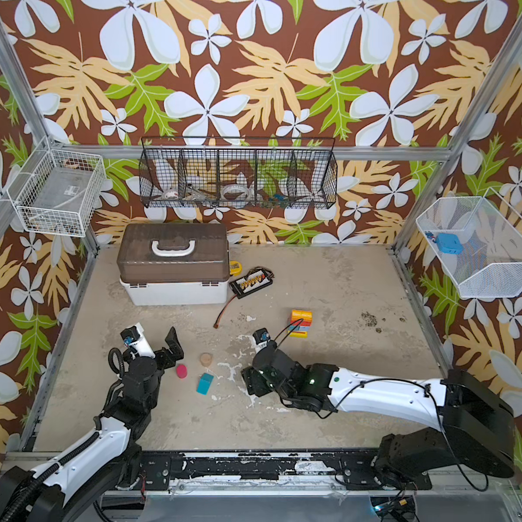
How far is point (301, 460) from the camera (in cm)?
78.4
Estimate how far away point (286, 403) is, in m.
0.863
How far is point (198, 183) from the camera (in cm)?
101.6
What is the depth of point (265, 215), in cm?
116.3
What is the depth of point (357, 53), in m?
0.770
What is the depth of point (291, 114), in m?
0.875
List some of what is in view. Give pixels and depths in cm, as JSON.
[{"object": "white wire basket", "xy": [57, 193], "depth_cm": 86.9}, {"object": "black base rail", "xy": [314, 470], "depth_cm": 76.5}, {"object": "teal triangular block", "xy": [203, 382], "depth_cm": 88.6}, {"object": "blue object in basket", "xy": [447, 243], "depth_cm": 87.1}, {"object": "white mesh basket", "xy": [484, 251], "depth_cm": 83.5}, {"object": "red black cable", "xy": [217, 324], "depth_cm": 101.2}]
